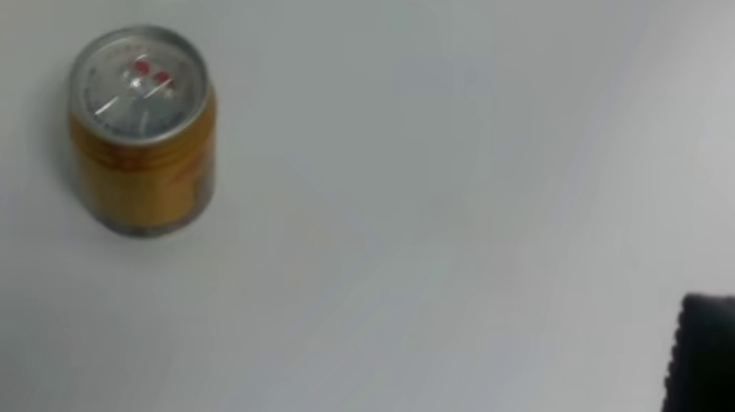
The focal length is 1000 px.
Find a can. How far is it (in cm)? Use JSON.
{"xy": [141, 90], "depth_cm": 42.6}
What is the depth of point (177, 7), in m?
0.554
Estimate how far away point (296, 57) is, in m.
0.543
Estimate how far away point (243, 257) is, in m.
0.478
